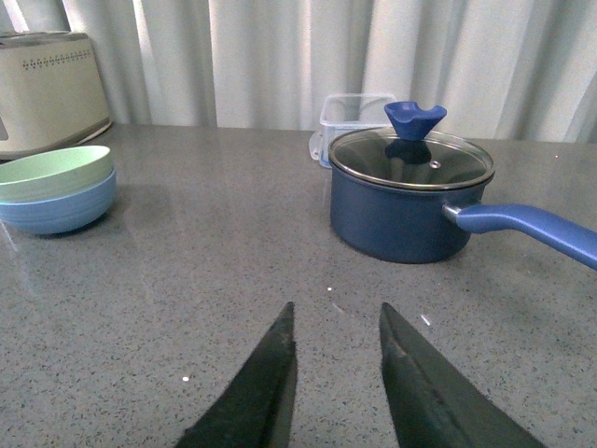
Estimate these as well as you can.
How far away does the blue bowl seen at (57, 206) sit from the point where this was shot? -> 38.4 centimeters
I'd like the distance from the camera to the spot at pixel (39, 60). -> 60.2 centimeters
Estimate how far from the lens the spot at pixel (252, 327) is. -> 30.7 centimeters
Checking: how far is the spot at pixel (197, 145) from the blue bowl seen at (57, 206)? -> 34.8 centimeters
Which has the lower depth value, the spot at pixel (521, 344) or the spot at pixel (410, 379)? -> the spot at pixel (410, 379)
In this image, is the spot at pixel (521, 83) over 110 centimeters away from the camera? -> no
